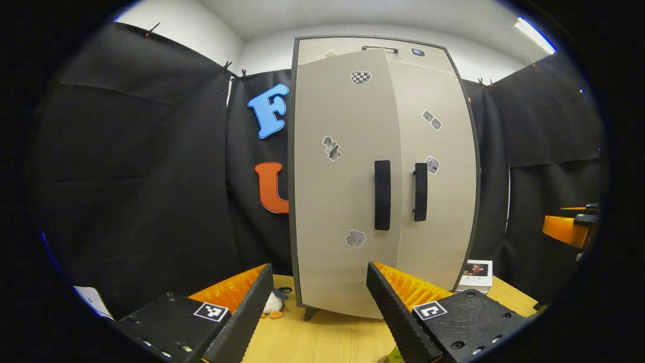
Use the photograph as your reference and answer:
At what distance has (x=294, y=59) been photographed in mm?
461

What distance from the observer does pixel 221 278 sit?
872mm

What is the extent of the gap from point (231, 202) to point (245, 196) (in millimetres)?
107

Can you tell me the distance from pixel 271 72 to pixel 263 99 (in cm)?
23.3

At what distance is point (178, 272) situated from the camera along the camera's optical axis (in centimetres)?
62.4

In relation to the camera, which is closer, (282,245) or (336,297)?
(336,297)

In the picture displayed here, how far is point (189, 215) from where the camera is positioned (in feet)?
2.45

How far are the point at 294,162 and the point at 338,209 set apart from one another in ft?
0.54

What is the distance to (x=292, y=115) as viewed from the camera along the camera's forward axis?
45.7 centimetres

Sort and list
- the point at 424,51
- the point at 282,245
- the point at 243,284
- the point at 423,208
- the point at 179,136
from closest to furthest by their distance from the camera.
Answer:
the point at 243,284
the point at 423,208
the point at 424,51
the point at 179,136
the point at 282,245

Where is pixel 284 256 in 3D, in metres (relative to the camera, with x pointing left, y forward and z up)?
(0.228, 1.058, -0.516)

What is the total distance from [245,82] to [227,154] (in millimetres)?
586

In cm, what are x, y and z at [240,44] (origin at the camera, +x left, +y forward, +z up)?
(93.4, 149.5, 178.1)

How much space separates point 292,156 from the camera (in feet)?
1.51

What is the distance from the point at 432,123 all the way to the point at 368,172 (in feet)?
0.68

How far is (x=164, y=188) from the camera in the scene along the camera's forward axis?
62.4 cm

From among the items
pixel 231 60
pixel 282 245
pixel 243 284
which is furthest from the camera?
pixel 231 60

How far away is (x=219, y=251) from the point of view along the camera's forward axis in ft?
2.96

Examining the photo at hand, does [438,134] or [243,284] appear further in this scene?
[438,134]

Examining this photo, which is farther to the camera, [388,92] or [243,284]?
[388,92]

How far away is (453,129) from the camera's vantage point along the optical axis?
1.226 feet

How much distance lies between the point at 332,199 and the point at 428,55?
0.61m

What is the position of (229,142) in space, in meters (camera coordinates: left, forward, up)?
(0.560, 1.035, 0.268)
